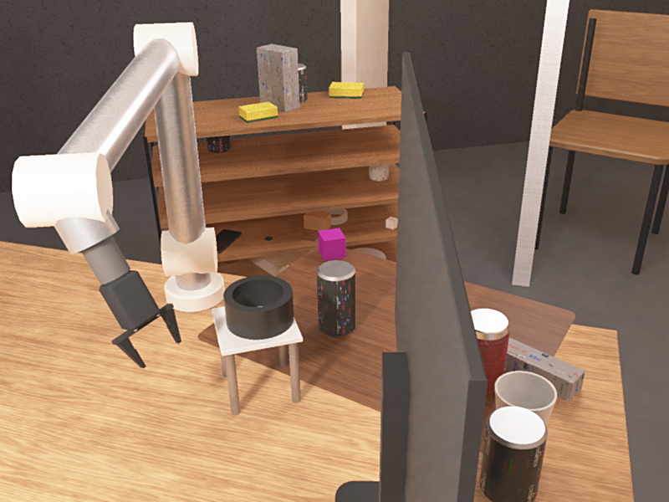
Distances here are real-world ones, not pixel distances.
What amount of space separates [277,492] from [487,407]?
34.5 cm

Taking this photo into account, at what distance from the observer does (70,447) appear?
98.1cm

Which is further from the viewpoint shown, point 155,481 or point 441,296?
point 155,481

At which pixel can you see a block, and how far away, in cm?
(332, 244), 142.9 cm

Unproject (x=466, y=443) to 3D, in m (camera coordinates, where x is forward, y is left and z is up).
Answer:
(0.311, -0.060, -0.087)

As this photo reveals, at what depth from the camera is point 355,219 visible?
234.6 cm

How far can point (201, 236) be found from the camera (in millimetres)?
1249

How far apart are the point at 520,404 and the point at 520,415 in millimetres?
124

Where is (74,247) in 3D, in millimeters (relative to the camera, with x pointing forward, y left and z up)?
(815, 307, 4)

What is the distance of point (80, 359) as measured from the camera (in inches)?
45.69

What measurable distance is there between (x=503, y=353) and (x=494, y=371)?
3.2 centimetres

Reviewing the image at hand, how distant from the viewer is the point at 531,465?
83.6 cm

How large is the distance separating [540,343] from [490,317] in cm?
19.0

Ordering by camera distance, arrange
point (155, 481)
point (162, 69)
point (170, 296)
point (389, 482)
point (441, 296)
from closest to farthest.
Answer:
point (441, 296), point (389, 482), point (155, 481), point (162, 69), point (170, 296)

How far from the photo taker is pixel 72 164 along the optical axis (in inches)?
31.30

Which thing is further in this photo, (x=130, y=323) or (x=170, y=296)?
(x=170, y=296)

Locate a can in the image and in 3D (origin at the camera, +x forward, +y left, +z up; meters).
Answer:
[513,455], at (0.827, -0.214, -0.246)

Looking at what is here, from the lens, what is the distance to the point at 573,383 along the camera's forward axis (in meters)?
1.030

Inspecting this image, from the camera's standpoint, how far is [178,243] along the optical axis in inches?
48.74
